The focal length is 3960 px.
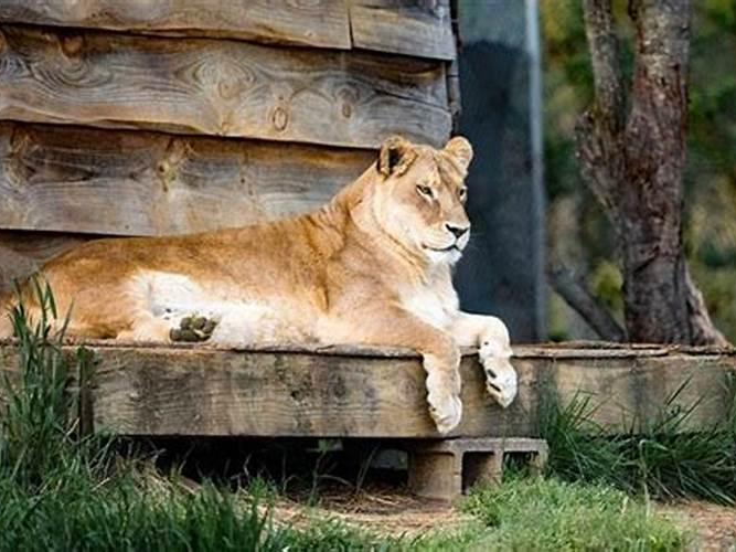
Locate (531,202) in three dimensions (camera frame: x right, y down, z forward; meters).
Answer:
(0.72, -0.32, 17.53)

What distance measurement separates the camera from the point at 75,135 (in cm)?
1406

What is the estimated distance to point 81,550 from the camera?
8.87 meters

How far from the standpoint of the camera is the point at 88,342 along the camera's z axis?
38.1 ft

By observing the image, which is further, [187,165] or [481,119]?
[481,119]

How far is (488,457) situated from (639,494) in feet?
1.93

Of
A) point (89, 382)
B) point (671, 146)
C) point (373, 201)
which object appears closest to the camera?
point (89, 382)

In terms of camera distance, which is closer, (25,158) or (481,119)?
(25,158)

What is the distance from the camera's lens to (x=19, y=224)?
13.8m

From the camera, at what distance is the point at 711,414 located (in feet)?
45.8

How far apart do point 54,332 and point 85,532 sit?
9.83 ft

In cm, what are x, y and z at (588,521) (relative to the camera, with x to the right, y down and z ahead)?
(56, 63, 1010)

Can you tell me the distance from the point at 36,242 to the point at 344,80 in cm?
153

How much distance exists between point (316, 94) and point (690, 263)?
606 inches

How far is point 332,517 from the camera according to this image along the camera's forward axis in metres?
10.5

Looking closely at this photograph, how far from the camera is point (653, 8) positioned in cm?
1724

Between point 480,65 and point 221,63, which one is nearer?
point 221,63

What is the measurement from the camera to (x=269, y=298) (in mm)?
13350

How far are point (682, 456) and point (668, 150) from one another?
3.99m

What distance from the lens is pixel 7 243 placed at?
45.6 feet

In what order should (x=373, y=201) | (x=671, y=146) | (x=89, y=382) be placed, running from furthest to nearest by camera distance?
(x=671, y=146), (x=373, y=201), (x=89, y=382)

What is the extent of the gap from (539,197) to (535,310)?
672mm

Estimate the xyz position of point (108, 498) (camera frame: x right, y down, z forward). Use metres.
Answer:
(-0.63, 0.54, 9.57)
